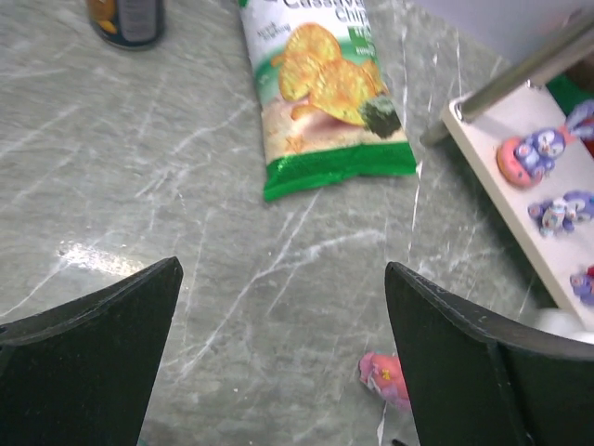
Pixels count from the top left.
Query: side-to-side offset of the pink toy at (x=382, y=376) from fingertips
[mm]
Result: right 81
